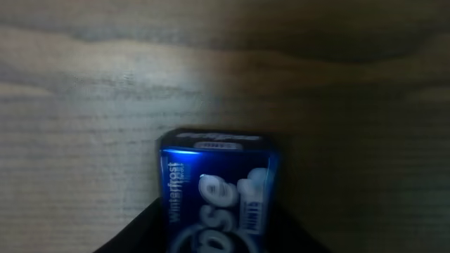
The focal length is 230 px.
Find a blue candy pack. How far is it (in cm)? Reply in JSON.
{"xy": [219, 164], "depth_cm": 7.1}
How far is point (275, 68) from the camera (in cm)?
8.7
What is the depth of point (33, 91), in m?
0.087
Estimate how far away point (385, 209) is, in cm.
10.0
